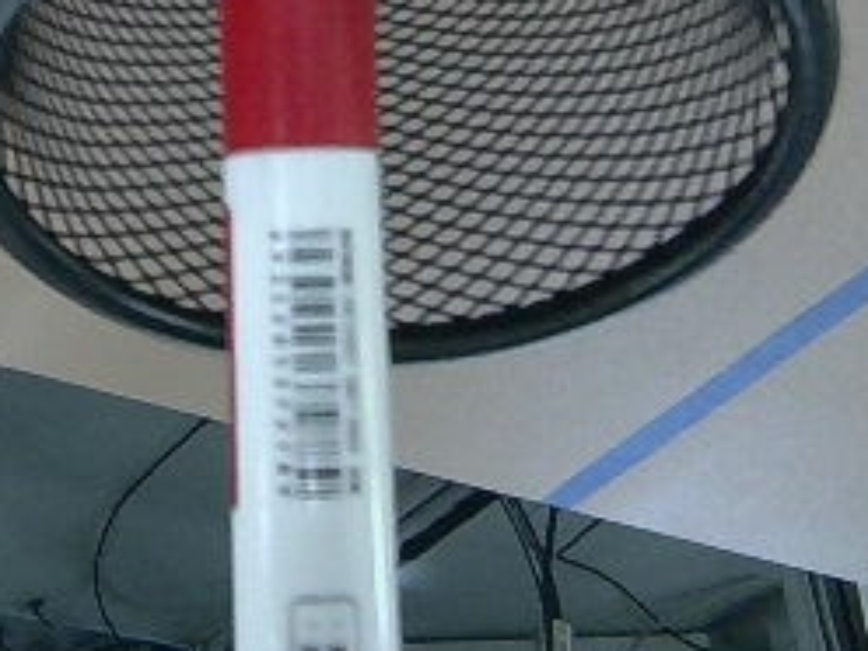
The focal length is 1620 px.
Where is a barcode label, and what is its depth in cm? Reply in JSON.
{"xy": [313, 260], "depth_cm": 14.3}
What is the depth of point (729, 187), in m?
0.193
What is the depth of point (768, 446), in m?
0.428
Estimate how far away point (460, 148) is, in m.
0.222
